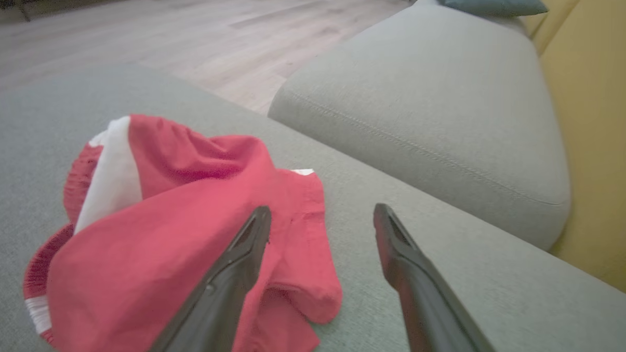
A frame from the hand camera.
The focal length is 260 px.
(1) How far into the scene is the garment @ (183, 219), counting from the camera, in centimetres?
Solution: 11.5 cm from the camera.
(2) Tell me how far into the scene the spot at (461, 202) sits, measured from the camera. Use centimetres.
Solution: The depth is 39.4 cm.
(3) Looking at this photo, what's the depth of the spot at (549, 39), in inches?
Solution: It's about 39.8 in away.
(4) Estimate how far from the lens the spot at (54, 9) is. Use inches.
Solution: The spot at (54, 9) sits about 59.5 in away.
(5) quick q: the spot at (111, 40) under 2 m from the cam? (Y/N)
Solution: Y
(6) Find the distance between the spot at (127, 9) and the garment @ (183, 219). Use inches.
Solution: That's roughly 83.4 in.
